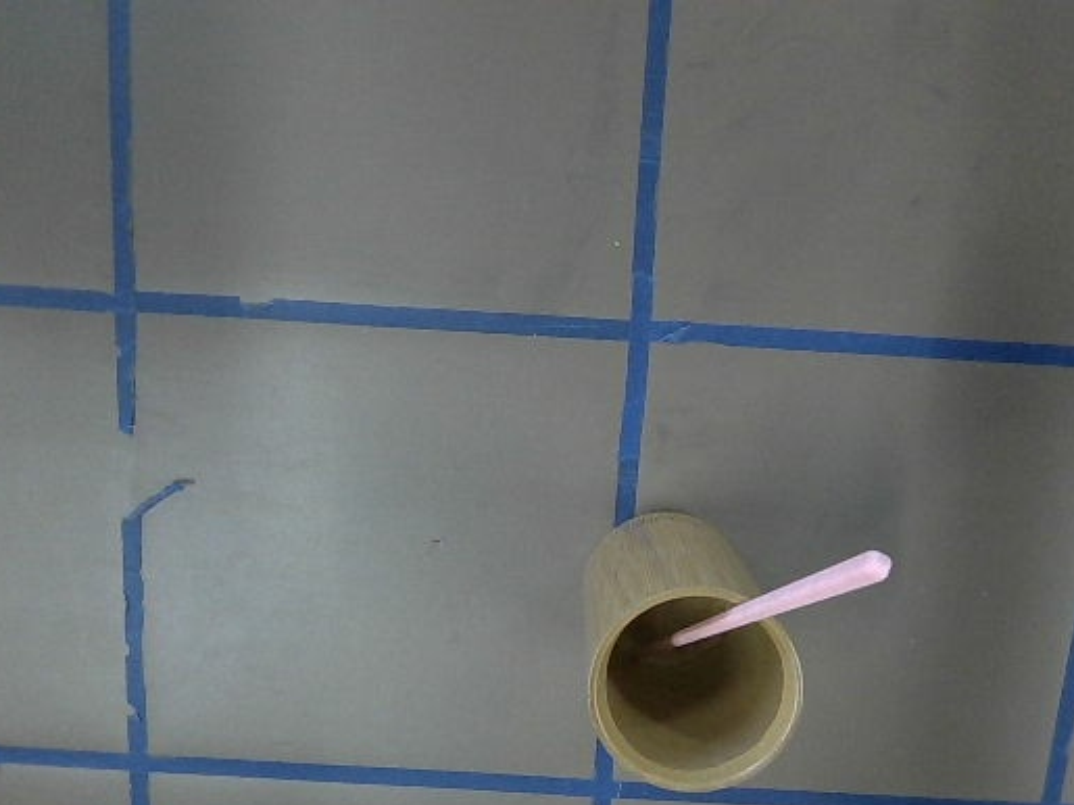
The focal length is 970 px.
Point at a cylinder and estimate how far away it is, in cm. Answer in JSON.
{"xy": [695, 718], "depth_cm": 42.5}
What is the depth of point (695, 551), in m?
0.408
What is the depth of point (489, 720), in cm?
50.6
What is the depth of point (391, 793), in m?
0.514
